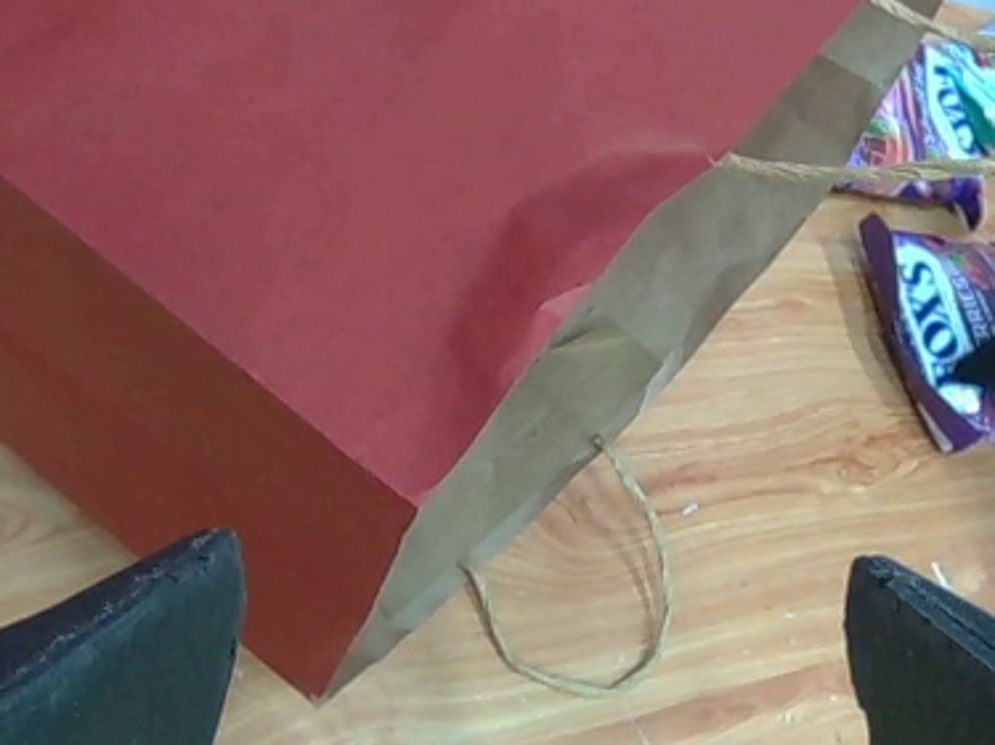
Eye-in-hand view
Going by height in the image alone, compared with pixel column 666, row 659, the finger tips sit higher.
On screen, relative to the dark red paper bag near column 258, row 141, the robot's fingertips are lower.
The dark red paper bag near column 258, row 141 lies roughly 138 mm from the fingertips.
